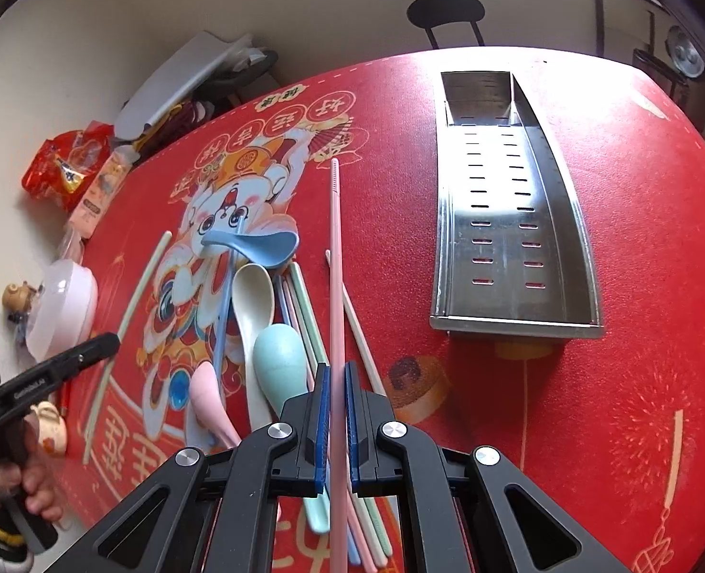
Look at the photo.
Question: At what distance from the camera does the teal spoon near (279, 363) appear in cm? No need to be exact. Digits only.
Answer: 18

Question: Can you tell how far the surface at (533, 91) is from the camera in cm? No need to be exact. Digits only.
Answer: 25

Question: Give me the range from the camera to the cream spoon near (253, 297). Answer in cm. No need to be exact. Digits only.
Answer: 23

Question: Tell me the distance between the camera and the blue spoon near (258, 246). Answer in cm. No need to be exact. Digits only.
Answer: 26

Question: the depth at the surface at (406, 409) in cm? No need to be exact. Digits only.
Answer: 17

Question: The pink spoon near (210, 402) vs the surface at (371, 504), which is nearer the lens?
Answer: surface at (371, 504)

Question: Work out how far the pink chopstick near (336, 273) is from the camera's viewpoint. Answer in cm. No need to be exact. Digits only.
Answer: 14

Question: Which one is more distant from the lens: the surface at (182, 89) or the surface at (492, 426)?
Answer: surface at (182, 89)

